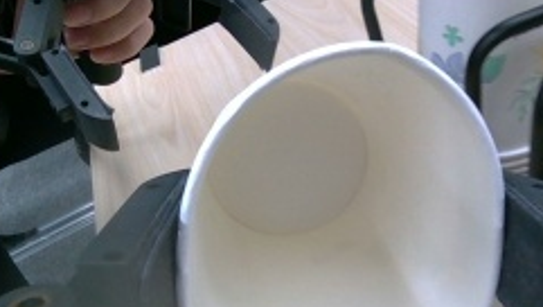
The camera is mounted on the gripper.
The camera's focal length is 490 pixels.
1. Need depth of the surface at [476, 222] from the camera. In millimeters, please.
The surface at [476, 222] sits about 96 millimeters away.
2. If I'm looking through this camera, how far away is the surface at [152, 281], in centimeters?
Roughly 7.3 centimeters.
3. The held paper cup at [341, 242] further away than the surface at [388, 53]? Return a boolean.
True
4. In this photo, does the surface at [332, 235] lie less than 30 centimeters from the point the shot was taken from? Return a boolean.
True
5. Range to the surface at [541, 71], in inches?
Looks like 7.4 inches.
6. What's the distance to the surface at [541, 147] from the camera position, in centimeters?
The camera is 15.0 centimeters from the surface at [541, 147].
